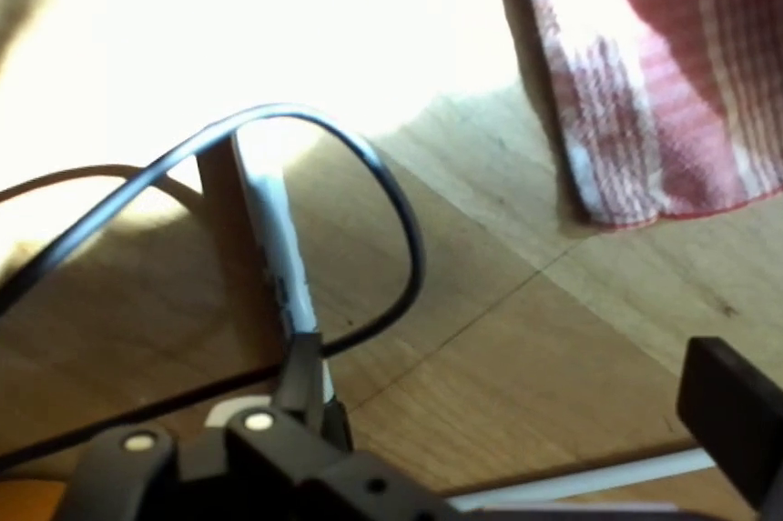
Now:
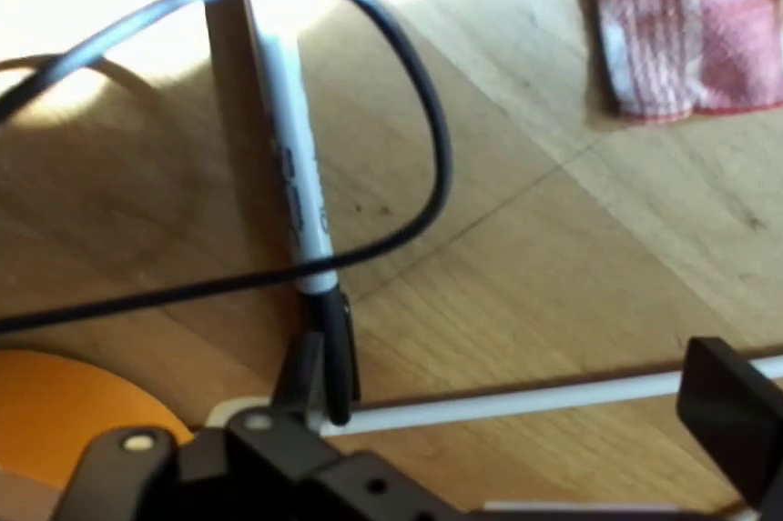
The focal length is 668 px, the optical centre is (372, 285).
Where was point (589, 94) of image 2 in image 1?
[560, 205]
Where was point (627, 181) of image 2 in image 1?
[604, 281]
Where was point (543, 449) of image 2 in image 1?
out of view
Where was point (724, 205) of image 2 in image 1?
[697, 296]
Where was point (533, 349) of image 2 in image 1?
[528, 442]
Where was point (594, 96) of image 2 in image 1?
[565, 208]
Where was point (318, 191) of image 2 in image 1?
[311, 312]
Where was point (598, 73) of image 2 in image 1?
[567, 187]
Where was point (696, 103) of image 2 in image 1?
[661, 210]
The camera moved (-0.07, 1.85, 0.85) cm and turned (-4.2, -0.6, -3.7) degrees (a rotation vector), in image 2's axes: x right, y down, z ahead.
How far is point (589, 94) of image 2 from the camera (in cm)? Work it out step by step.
Match in image 1: (560, 205)
Lens distortion: small
Corrected for the turn = (560, 205) rotated by (4.2, 0.6, 3.7) degrees = (576, 167)
Disparity in y = 167 - 94 = 73 px
Pixels from centre = 167 - 285 = -118 px
Depth = (focal length · move down - pixels from centre · move ahead) / disparity = (668 · 1.85 - (-118) · 0.85) / 73 = (1235.8 - (-100.3)) / 73 = 1336.1 / 73 = 18.3 cm
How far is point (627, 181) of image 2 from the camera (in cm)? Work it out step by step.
Match in image 1: (604, 281)
Lens distortion: small
Corrected for the turn = (604, 281) rotated by (4.2, 0.6, 3.7) degrees = (614, 247)
Disparity in y = 247 - 181 = 66 px
Pixels from centre = 247 - 285 = -38 px
Depth = (focal length · move down - pixels from centre · move ahead) / disparity = (668 · 1.85 - (-38) · 0.85) / 66 = (1235.8 - (-32.3)) / 66 = 1268.1 / 66 = 19.2 cm
